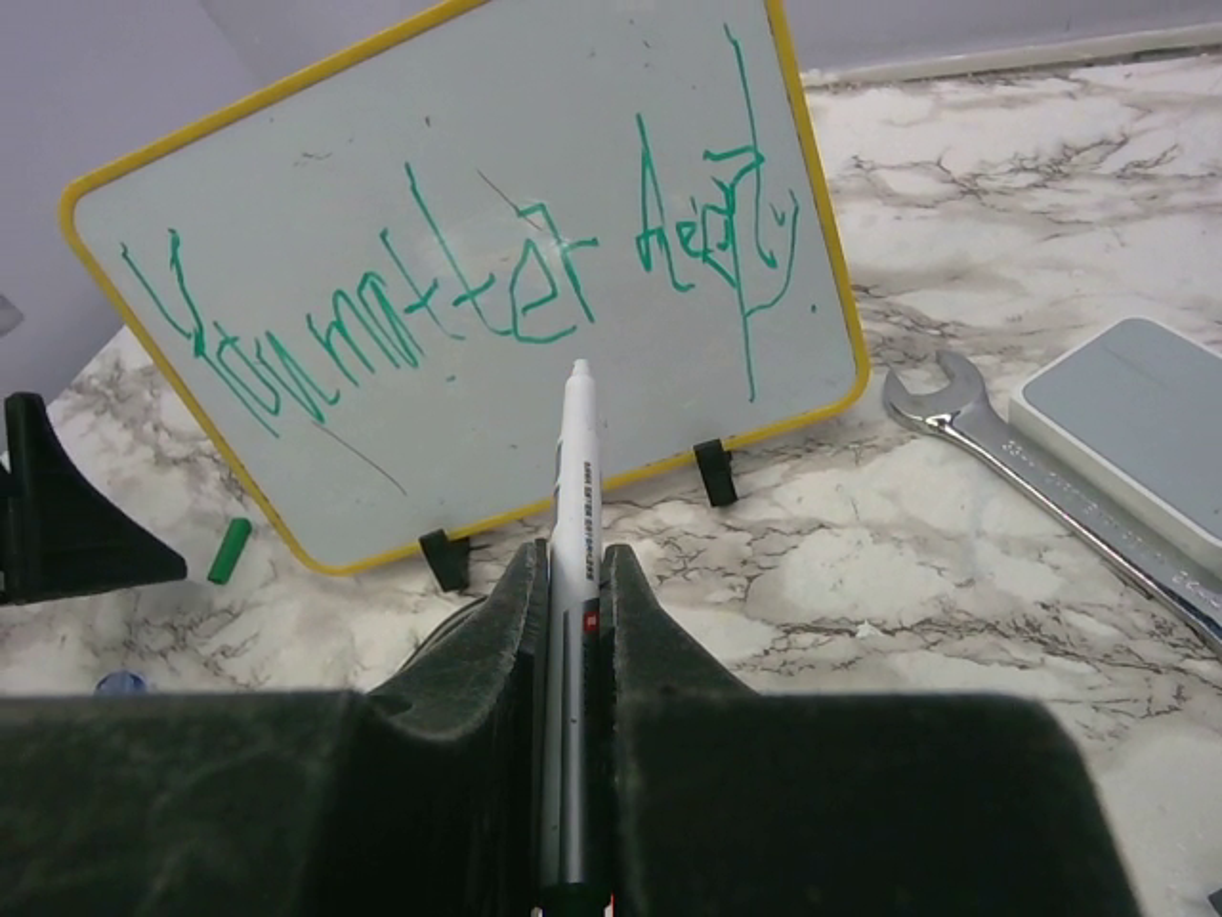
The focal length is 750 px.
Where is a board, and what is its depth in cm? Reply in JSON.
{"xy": [308, 155], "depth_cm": 29.0}
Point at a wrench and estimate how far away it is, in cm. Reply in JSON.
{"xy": [1012, 469], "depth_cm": 31.3}
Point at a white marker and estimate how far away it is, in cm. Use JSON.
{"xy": [575, 488], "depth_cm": 15.2}
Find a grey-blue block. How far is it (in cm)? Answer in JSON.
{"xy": [1127, 430], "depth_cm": 28.7}
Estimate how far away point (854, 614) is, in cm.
30.5
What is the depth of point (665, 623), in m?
0.103
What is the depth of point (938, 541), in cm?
31.0
